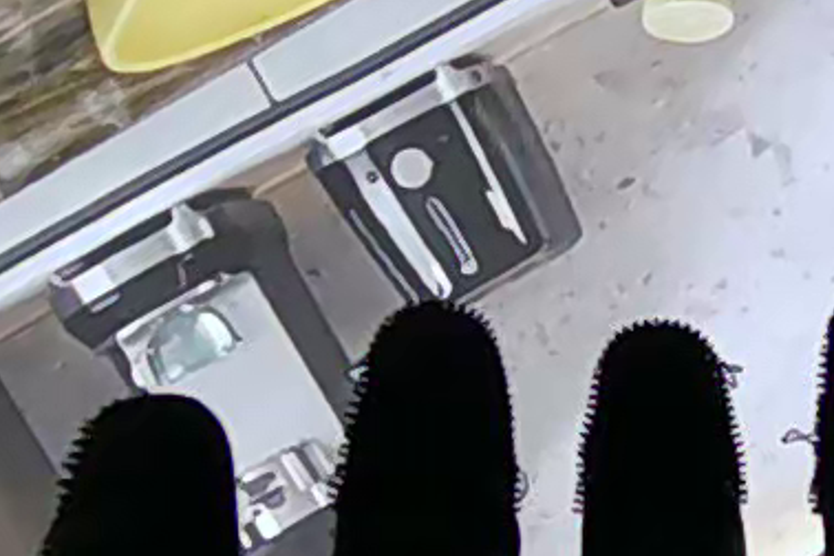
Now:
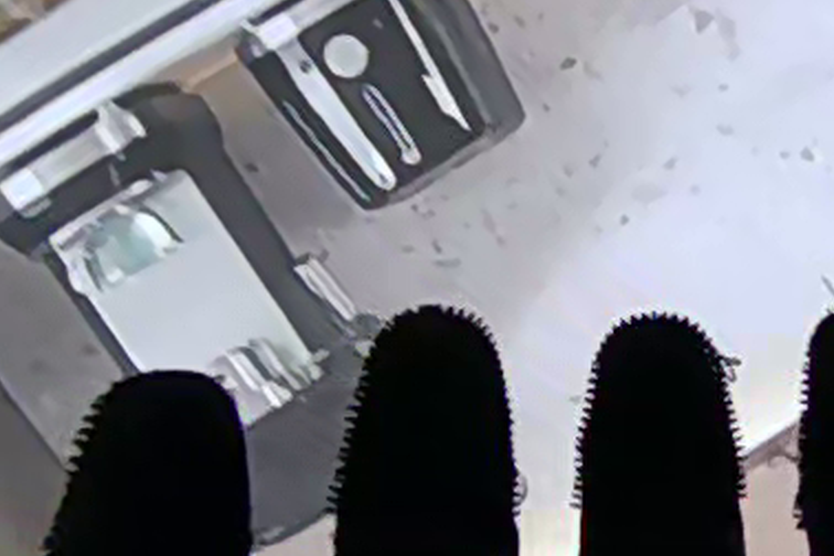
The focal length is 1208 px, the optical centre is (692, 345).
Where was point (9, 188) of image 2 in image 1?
[80, 283]
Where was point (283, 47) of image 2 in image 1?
[351, 157]
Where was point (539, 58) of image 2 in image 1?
[598, 177]
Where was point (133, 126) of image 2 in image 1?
[203, 228]
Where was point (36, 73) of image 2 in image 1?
[115, 176]
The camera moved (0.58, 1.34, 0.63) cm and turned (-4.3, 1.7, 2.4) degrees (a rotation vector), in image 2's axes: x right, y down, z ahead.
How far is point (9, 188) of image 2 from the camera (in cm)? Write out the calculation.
Match in image 1: (80, 283)
Lens distortion: small
With the camera's turn undone = (80, 283) rotated by (4.3, -1.7, -2.4) degrees = (26, 217)
Parallax in y = 217 - 188 = 29 px
Pixels from centre = 217 - 345 = -128 px
Depth = (focal length * move down - pixels from centre * move ahead) / parallax = (1208 * 1.34 - (-128) * 0.63) / 29 = (1618.72 - (-80.64)) / 29 = 1699.36 / 29 = 58.6 cm
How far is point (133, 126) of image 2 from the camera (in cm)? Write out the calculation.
Match in image 1: (203, 228)
Lens distortion: small
With the camera's turn undone = (203, 228) rotated by (4.3, -1.7, -2.4) degrees = (149, 155)
Parallax in y = 155 - 126 = 29 px
Pixels from centre = 155 - 345 = -190 px
Depth = (focal length * move down - pixels from centre * move ahead) / parallax = (1208 * 1.34 - (-190) * 0.63) / 29 = (1618.72 - (-119.7)) / 29 = 1738.42 / 29 = 59.9 cm
